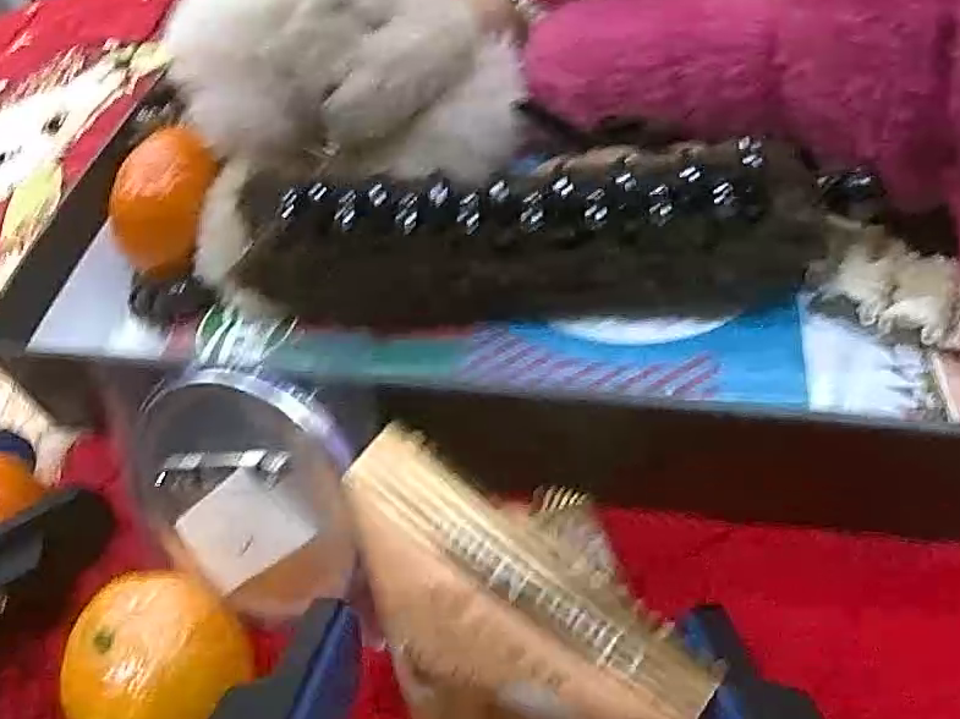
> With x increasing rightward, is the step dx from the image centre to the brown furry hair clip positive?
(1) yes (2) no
(1) yes
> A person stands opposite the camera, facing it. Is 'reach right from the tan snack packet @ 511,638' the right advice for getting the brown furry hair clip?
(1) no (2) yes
(1) no
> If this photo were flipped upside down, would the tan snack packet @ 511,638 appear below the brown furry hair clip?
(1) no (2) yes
(1) no
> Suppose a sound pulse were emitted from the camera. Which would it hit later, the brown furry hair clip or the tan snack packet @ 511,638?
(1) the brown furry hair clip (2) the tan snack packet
(1) the brown furry hair clip
